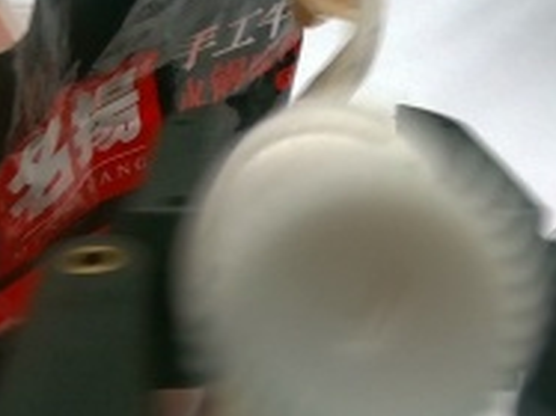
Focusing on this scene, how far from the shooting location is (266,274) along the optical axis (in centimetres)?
7.5

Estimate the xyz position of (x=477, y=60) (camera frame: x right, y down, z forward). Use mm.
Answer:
(114, -85, 370)

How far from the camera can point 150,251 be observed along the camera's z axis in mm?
81

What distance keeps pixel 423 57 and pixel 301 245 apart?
31.5 centimetres

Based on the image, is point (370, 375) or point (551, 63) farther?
point (551, 63)

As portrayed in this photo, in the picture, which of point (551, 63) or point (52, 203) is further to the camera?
point (551, 63)

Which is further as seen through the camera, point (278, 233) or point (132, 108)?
point (132, 108)

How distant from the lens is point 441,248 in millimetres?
74

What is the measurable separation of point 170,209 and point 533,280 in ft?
0.149

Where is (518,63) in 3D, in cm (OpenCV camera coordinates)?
(13.9, -8.4, 37.2)

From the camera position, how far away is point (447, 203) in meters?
0.073

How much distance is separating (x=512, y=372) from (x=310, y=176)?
0.110ft

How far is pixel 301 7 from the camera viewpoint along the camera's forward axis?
0.435ft

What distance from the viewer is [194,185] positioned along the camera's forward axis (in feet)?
0.283

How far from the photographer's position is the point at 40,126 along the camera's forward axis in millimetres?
96

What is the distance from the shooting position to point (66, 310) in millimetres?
68
